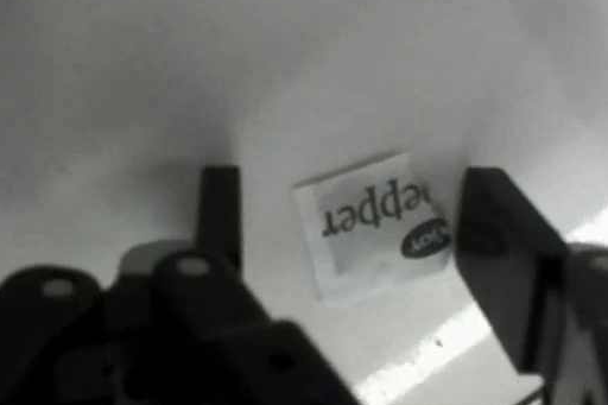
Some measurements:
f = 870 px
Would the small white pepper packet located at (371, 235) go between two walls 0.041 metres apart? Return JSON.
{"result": true}
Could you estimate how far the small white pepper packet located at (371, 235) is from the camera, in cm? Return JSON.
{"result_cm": 17.1}
